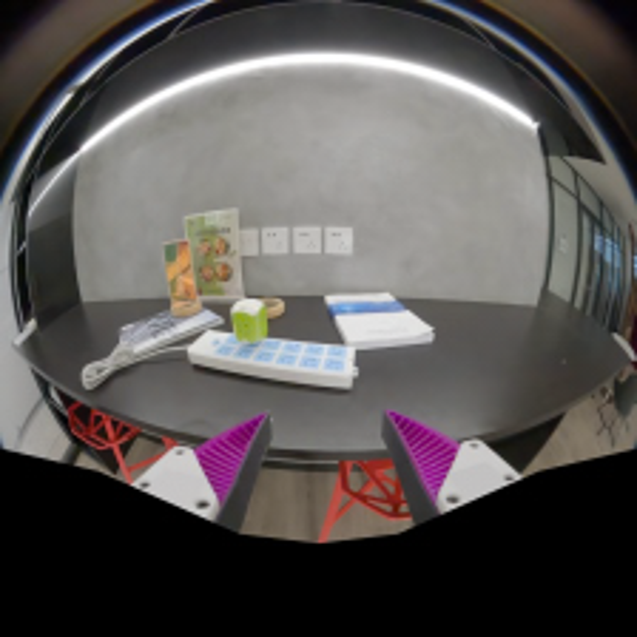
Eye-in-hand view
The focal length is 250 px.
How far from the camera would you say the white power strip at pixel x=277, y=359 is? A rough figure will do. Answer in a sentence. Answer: I'd say 435 millimetres.
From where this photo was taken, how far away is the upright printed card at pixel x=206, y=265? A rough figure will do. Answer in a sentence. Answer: The camera is 767 millimetres from the upright printed card at pixel x=206, y=265.
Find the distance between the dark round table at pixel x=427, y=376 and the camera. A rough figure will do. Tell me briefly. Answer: Approximately 429 millimetres.
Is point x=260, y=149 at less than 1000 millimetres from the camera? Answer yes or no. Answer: yes
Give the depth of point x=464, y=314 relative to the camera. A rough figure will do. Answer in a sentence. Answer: The camera is 700 millimetres from point x=464, y=314.
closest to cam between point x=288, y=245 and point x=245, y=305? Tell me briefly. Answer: Point x=245, y=305, it seems.
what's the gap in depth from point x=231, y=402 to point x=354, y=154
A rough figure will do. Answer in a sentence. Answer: Point x=354, y=154 sits 286 millimetres further back.
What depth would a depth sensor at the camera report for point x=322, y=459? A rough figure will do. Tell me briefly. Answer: Looks like 294 millimetres.
